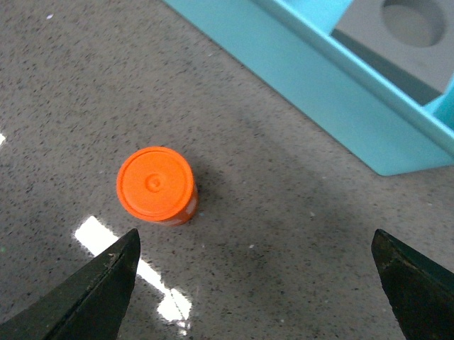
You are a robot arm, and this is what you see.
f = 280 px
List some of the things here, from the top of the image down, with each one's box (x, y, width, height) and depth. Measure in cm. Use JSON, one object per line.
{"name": "light blue plastic bin", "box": [165, 0, 289, 176], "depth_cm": 20.0}
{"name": "gray block with hole", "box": [332, 0, 122, 104], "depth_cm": 20.9}
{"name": "orange cylinder", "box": [116, 147, 82, 79], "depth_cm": 16.6}

